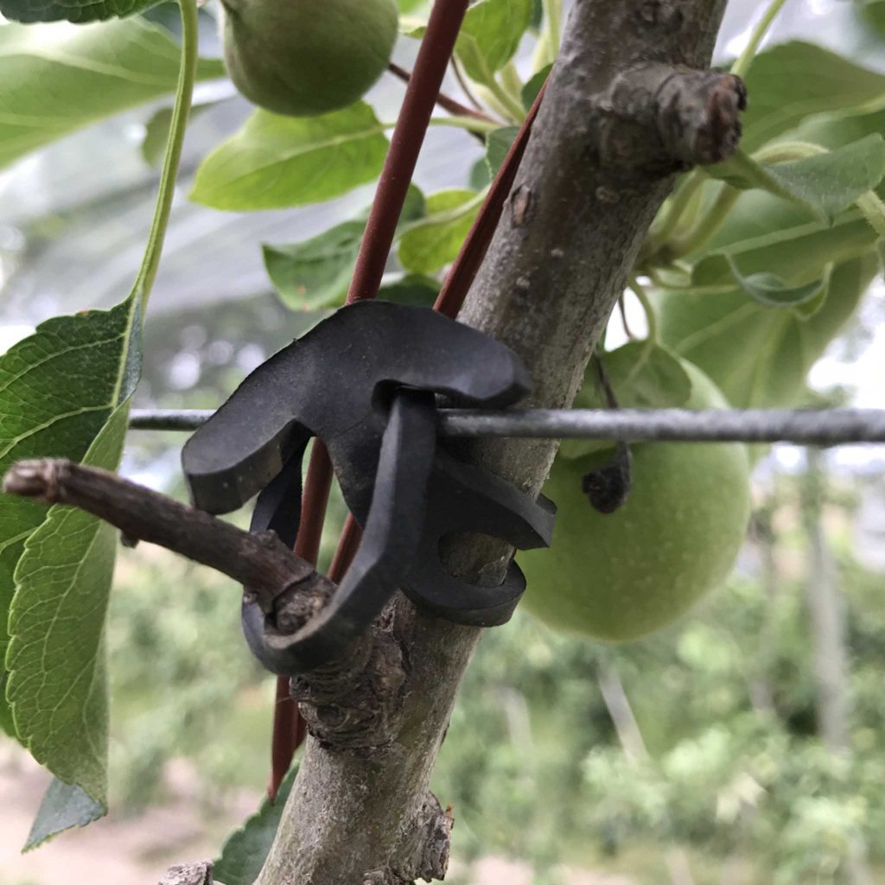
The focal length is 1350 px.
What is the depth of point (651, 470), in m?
0.232
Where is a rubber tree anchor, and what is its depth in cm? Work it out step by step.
Pixel: (368, 469)
Endpoints: (336, 655), (397, 304)
Span in pixels = sqrt((397 - 336)^2 + (655 - 304)^2) = 356 px
Physical span: about 3.9 cm
Depth = focal length * physical span / span in pixels = 1350 * 3.9 / 356 = 14.8 cm
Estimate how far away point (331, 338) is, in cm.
15.3
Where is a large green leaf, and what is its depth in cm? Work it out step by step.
Pixel: (66, 633)
Endpoints: (56, 774), (126, 399)
Span in pixels = sqrt((126 - 56)^2 + (774 - 399)^2) = 381 px
Physical span: about 4.8 cm
Depth = focal length * physical span / span in pixels = 1350 * 4.8 / 381 = 17.0 cm
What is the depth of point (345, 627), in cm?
13.6
